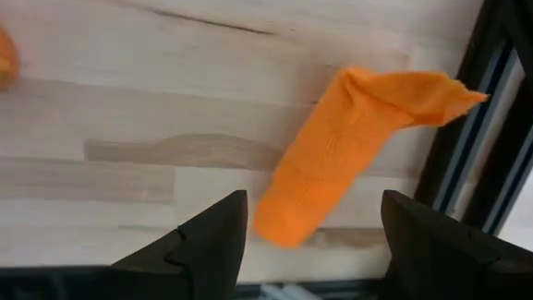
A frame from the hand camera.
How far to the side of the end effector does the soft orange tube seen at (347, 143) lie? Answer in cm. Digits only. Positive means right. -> 2.0
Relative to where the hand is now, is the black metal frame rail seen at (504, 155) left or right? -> right
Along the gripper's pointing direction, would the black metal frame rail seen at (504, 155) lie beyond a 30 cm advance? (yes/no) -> no
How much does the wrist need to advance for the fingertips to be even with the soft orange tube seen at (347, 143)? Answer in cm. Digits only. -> 7.2
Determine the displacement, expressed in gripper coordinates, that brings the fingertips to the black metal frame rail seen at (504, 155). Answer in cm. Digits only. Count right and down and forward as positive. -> (15.4, 2.6, 12.3)
